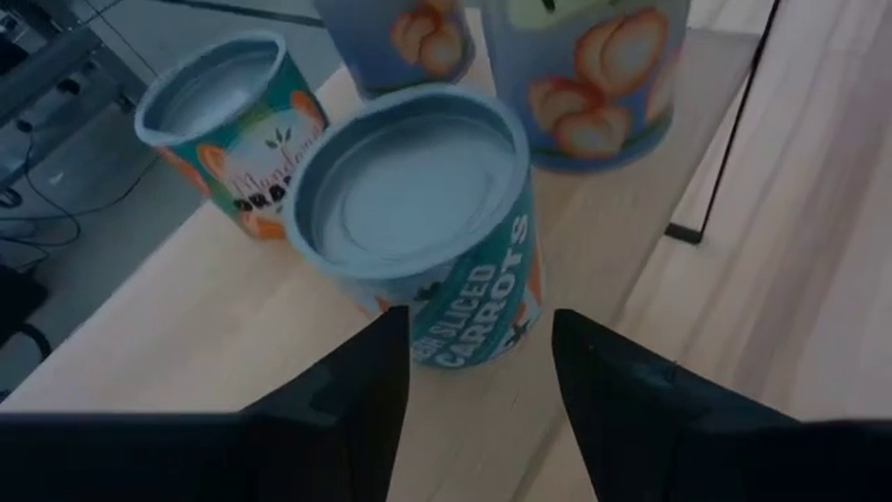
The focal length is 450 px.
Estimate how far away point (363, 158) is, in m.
0.125
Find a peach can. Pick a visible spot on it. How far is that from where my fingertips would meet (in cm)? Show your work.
Where the fingertips would meet: at (490, 334), depth ≈ 11.0 cm
Peach can: at (587, 82), depth ≈ 13.8 cm
Forward = object depth − fingertip depth = 13.8 − 11.0 = 2.8 cm
Right of the fingertips ≈ 3.2 cm
Down from the fingertips ≈ -7.2 cm
Total distance = √(forward² + right² + down²) = √(2.8² + 3.2² + (-7.2)²) = 8.4 cm
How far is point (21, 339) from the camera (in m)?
1.529
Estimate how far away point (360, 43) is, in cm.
19.6
